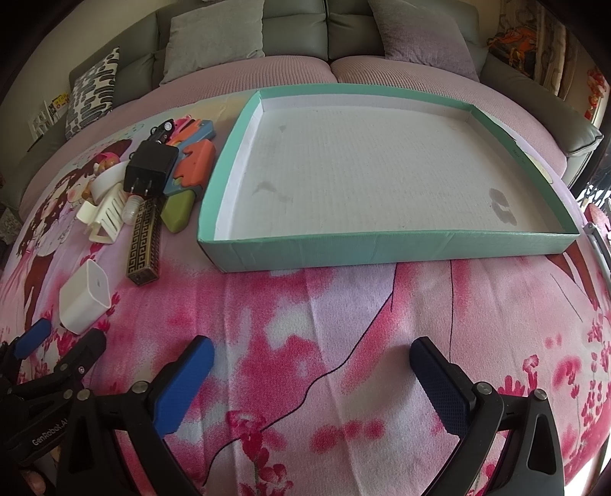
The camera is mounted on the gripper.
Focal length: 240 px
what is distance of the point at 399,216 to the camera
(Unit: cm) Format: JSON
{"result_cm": 14.2}
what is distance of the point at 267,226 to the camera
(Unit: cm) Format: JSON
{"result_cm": 14.3}
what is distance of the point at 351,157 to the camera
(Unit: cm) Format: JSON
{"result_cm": 17.4}
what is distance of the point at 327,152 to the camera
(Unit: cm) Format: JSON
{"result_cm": 17.9}
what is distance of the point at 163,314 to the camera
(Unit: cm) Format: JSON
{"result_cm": 11.8}
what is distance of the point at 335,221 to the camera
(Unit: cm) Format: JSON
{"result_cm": 14.2}
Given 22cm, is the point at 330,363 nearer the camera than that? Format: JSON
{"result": true}
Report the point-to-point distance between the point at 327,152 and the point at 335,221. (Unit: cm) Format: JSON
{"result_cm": 7.7}
